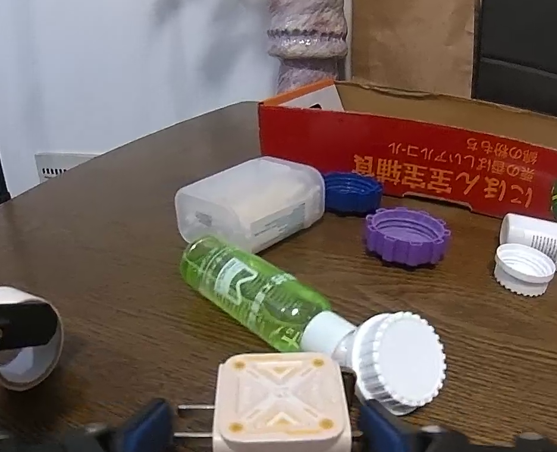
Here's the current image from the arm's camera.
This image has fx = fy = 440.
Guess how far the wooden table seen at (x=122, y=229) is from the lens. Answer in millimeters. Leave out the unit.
328
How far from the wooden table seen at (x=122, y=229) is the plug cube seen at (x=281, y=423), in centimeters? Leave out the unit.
24.4
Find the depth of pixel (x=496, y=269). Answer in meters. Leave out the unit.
0.258
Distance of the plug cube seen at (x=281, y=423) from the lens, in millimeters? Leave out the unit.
125
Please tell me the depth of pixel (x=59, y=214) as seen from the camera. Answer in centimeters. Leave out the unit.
36.6
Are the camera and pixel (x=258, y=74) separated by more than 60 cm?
yes
